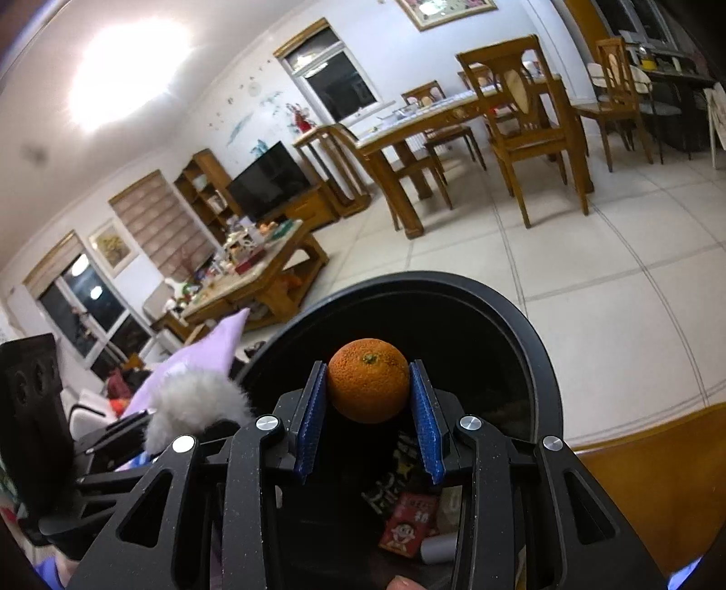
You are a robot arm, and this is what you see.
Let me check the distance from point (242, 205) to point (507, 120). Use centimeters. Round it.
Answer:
~353 centimeters
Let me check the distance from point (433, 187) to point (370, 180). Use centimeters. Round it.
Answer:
~109 centimeters
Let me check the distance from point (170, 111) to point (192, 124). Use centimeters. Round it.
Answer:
~60 centimeters
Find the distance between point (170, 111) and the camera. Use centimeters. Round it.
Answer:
~254 centimeters
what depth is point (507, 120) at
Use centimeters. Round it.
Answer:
~209 centimeters
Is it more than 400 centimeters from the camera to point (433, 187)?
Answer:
no
